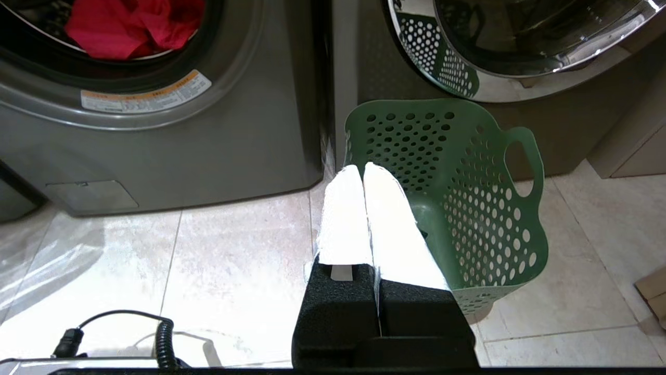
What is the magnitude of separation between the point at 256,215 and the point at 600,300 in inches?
31.37

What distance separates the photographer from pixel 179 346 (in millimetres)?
671

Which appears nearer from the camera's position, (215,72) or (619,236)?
(215,72)

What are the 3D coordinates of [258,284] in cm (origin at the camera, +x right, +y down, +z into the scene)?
(-16.8, 21.6, 74.3)

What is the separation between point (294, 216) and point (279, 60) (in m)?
0.395

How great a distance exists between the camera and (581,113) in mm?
705

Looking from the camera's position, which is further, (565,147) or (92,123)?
(565,147)

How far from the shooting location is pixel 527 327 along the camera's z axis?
67.9 cm

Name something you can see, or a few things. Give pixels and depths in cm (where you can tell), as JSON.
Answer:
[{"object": "coiled black cable", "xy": [161, 339]}, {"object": "basket", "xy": [484, 208], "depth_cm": 63.7}]

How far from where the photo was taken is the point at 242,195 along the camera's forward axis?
847 millimetres

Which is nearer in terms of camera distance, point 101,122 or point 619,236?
point 101,122

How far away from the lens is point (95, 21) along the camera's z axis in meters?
0.614

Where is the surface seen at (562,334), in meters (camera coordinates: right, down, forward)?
(0.461, 0.298, 0.671)

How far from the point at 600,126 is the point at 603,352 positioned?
477 millimetres

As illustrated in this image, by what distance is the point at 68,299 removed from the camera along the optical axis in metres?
0.727

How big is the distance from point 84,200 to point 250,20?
59.6cm

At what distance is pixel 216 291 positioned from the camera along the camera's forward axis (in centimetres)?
73.5

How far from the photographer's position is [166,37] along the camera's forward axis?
631mm
